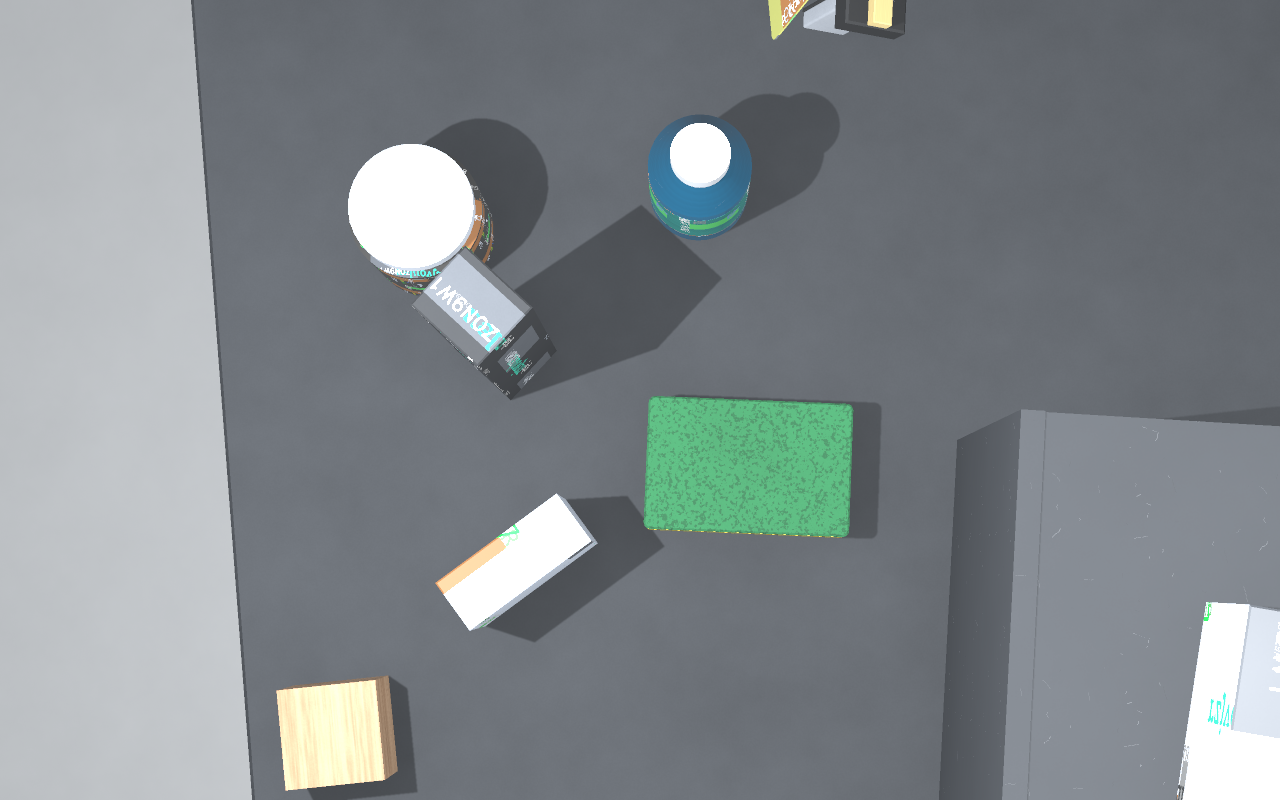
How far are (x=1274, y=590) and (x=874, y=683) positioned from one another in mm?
274

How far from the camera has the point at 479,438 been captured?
3.865ft

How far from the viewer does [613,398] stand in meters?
1.178

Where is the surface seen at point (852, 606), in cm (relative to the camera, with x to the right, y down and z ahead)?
(11.4, 11.0, 116.7)

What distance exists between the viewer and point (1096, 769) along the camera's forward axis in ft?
3.086

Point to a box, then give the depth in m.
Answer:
(486, 322), 0.986 m

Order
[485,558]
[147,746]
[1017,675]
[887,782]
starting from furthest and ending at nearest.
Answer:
[147,746]
[887,782]
[485,558]
[1017,675]

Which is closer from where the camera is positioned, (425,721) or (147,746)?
(425,721)

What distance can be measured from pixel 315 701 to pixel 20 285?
2.640 feet

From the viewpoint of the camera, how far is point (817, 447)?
1.143m

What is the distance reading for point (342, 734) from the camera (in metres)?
1.116

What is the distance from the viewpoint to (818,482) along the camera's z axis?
3.747 ft

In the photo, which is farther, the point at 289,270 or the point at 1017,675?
the point at 289,270

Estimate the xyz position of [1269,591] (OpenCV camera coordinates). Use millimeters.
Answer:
(273, 83, 945)

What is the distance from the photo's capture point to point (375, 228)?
1.086 metres

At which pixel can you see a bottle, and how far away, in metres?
(699, 176), 1.075 metres

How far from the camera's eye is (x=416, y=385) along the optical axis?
118.1 cm

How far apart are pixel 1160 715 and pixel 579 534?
0.300 m

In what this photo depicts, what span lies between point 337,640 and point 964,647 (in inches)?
13.16
